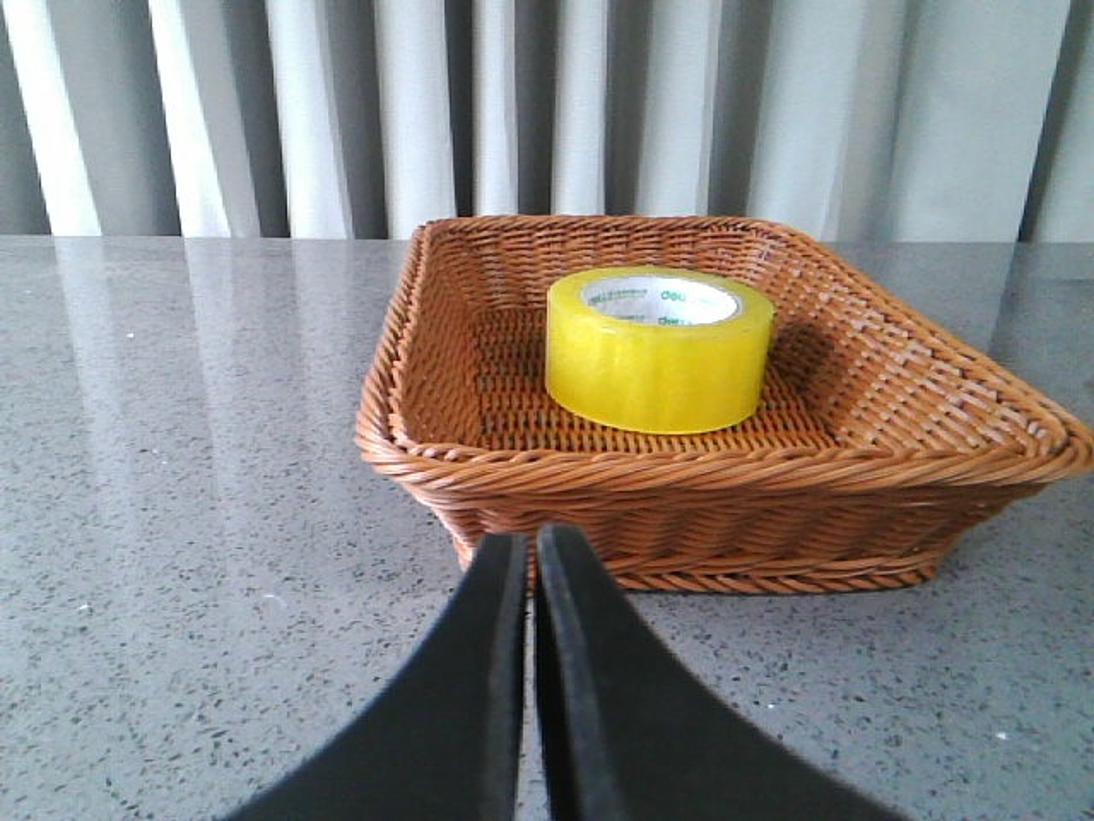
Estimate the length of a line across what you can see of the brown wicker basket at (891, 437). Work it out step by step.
Physical size ~ 24.4 cm
Edge pixels: (363, 404), (1055, 404)
Apparent size = 1055 - 363 = 692 px
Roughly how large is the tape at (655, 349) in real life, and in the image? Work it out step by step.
Physical size ~ 10.6 cm
Edge pixels: (547, 341), (765, 359)
Apparent size = sqrt((765 - 547)**2 + (359 - 341)**2) = 219 px
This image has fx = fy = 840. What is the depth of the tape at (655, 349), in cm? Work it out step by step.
Depth = focal length * physical size / apparent size = 840 * 10.6 / 219 = 40.7 cm
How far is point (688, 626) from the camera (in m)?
0.288
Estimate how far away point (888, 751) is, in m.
0.242
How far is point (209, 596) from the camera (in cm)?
29.8
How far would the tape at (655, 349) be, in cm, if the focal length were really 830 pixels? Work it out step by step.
Depth = focal length * physical size / apparent size = 830 * 10.6 / 219 = 40.2 cm
